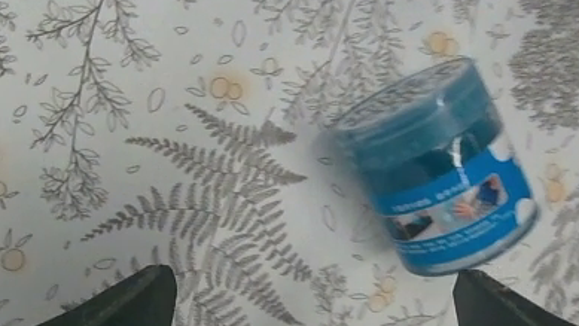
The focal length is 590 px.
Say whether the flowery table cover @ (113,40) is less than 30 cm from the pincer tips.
yes
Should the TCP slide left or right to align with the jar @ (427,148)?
The answer is right.
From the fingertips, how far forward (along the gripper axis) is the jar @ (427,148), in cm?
It's 7.5 cm.
